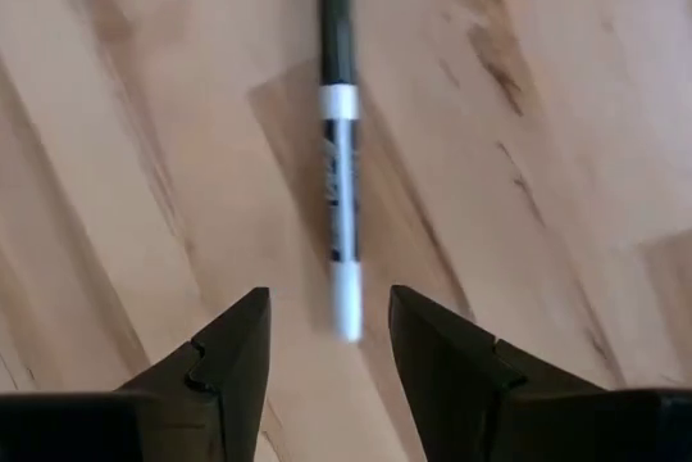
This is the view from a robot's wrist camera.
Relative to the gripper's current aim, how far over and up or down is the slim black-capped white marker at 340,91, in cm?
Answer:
Right by 0.5 cm and up by 5.0 cm
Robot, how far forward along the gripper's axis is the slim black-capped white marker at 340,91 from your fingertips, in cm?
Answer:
5.2 cm
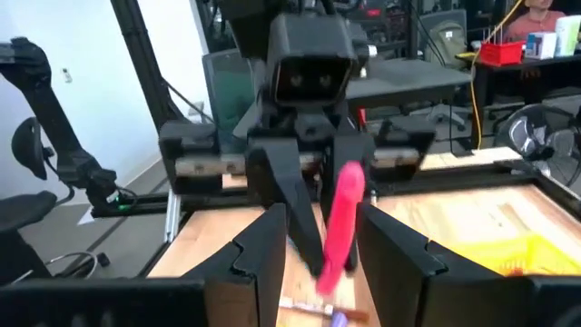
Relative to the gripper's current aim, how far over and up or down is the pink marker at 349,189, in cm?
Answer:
Right by 1.1 cm and up by 0.4 cm
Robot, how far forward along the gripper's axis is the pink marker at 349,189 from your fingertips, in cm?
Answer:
1.2 cm
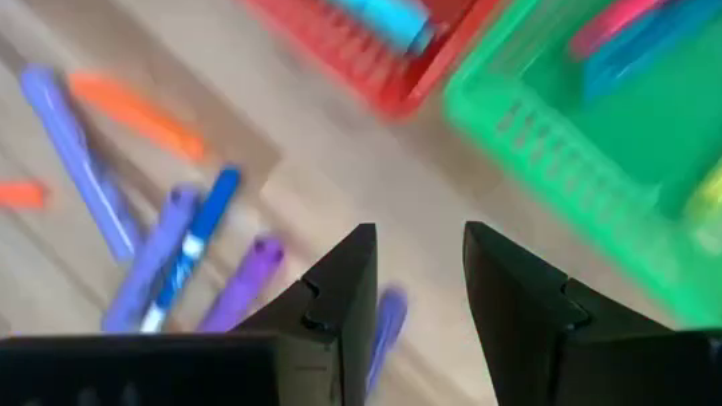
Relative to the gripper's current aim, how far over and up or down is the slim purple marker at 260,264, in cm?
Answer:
Left by 7.5 cm and down by 7.2 cm
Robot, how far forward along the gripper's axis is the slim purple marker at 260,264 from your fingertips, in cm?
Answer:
9.6 cm
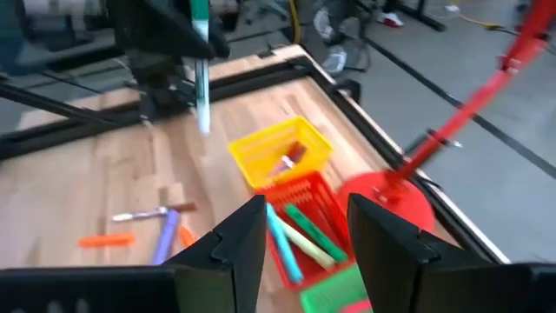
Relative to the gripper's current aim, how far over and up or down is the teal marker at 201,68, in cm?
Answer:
Left by 7.2 cm and up by 4.4 cm
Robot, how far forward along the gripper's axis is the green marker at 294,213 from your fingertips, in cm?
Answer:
27.8 cm
